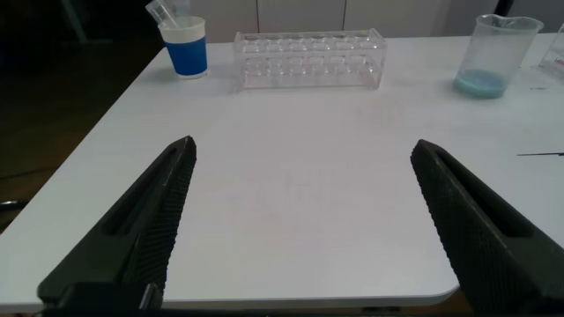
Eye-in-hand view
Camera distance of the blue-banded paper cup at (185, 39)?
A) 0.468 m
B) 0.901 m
A
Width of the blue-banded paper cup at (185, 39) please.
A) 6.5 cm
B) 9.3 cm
A
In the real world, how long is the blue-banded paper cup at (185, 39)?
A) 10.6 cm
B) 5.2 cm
A
